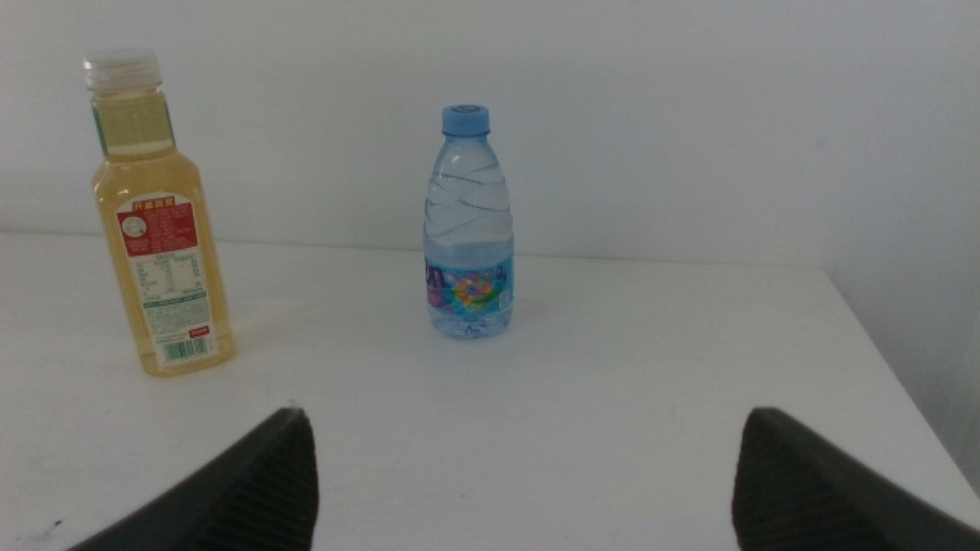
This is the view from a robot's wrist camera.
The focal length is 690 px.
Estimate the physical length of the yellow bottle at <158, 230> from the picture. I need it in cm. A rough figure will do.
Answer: approximately 20 centimetres
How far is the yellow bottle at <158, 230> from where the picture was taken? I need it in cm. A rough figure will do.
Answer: approximately 42 centimetres
